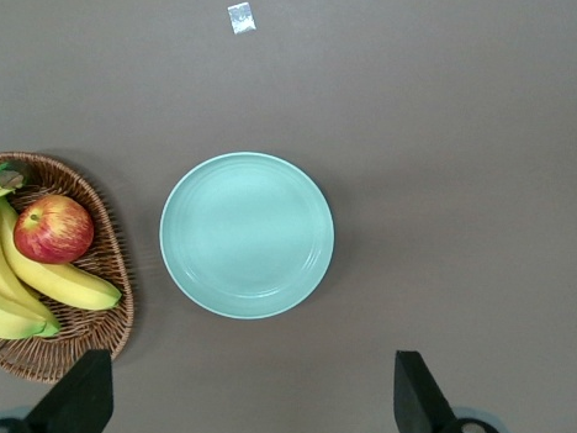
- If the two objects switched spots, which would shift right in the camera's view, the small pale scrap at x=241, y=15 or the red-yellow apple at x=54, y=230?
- the red-yellow apple
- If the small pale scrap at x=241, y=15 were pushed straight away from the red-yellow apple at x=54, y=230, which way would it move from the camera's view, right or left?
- right
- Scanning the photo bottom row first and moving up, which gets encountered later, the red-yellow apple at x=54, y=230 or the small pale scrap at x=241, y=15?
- the small pale scrap
